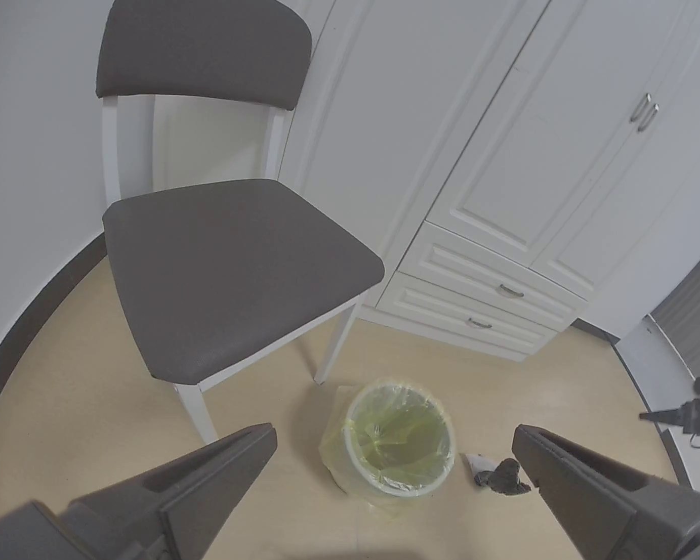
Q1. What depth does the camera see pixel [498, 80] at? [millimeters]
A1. 448 millimeters

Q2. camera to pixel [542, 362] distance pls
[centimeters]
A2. 111.9 centimeters

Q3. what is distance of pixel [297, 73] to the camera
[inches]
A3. 18.2 inches

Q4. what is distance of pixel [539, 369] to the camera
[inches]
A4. 42.2 inches

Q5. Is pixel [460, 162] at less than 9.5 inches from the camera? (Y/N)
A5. N

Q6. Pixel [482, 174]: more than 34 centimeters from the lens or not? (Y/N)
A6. Y

